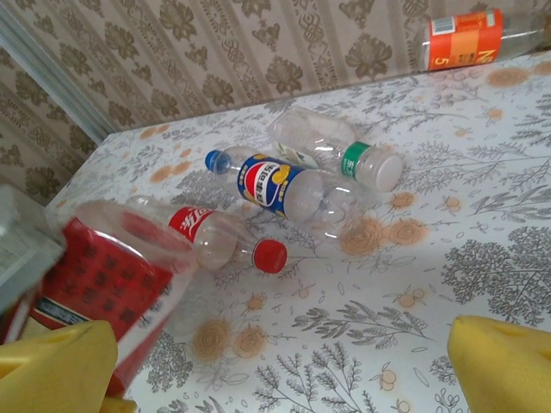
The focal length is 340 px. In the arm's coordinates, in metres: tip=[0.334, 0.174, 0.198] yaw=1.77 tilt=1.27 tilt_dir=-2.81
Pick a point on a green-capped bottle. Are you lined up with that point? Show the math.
Green-capped bottle: pixel (336, 146)
Spot straight below the gripper: below the picture
Gap right in the picture ≈ 0.013 m
Gap up in the picture ≈ 0.247 m
Picture right, in the arm's axes = (cos(yaw), sin(yaw)) = (cos(1.77), sin(1.77)) = (-0.198, 0.980)
Picture up, in the arm's axes = (-sin(yaw), cos(yaw)) = (-0.980, -0.198)
Move = gap right × picture right + gap up × picture up = 0.013 × (-0.198, 0.980) + 0.247 × (-0.980, -0.198) = (-0.245, -0.036) m
Target = tip + move = (0.334, 0.174) + (-0.245, -0.036) = (0.089, 0.138) m
Distance to move = √((-0.245)² + (-0.036)²) = 0.248 m
Lined up (within 0.02 m)? 0.248 ≥ 0.02, so no
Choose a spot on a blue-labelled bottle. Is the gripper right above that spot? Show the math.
Blue-labelled bottle: pixel (275, 185)
Spot straight below the gripper: below the picture
Gap right in the picture ≈ -0.051 m
Gap up in the picture ≈ 0.211 m
Picture right, in the arm's axes = (cos(yaw), sin(yaw)) = (cos(1.77), sin(1.77)) = (-0.198, 0.980)
Picture up, in the arm's axes = (-sin(yaw), cos(yaw)) = (-0.980, -0.198)
Move = gap right × picture right + gap up × picture up = -0.051 × (-0.198, 0.980) + 0.211 × (-0.980, -0.198) = (-0.197, -0.092) m
Target = tip + move = (0.334, 0.174) + (-0.197, -0.092) = (0.137, 0.082) m
Distance to move = √((-0.197)² + (-0.092)²) = 0.217 m
Lined up (within 0.02 m)? 0.217 ≥ 0.02, so no
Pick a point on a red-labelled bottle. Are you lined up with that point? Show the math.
Red-labelled bottle: pixel (99, 284)
Spot straight below the gripper: below the picture
Gap right in the picture ≈ -0.085 m
Gap up in the picture ≈ 0.038 m
Picture right, in the arm's axes = (cos(yaw), sin(yaw)) = (cos(1.77), sin(1.77)) = (-0.198, 0.980)
Picture up, in the arm's axes = (-sin(yaw), cos(yaw)) = (-0.980, -0.198)
Move = gap right × picture right + gap up × picture up = -0.085 × (-0.198, 0.980) + 0.038 × (-0.980, -0.198) = (-0.020, -0.091) m
Target = tip + move = (0.334, 0.174) + (-0.020, -0.091) = (0.314, 0.083) m
Distance to move = √((-0.020)² + (-0.091)²) = 0.093 m
Lined up (within 0.02 m)? 0.093 ≥ 0.02, so no
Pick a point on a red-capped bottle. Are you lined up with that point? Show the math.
Red-capped bottle: pixel (219, 241)
Spot straight below the gripper: below the picture
Gap right in the picture ≈ -0.118 m
Gap up in the picture ≈ 0.173 m
Picture right, in the arm's axes = (cos(yaw), sin(yaw)) = (cos(1.77), sin(1.77)) = (-0.198, 0.980)
Picture up, in the arm's axes = (-sin(yaw), cos(yaw)) = (-0.980, -0.198)
Move = gap right × picture right + gap up × picture up = -0.118 × (-0.198, 0.980) + 0.173 × (-0.980, -0.198) = (-0.146, -0.150) m
Target = tip + move = (0.334, 0.174) + (-0.146, -0.150) = (0.188, 0.024) m
Distance to move = √((-0.146)² + (-0.150)²) = 0.209 m
Lined up (within 0.02 m)? 0.209 ≥ 0.02, so no
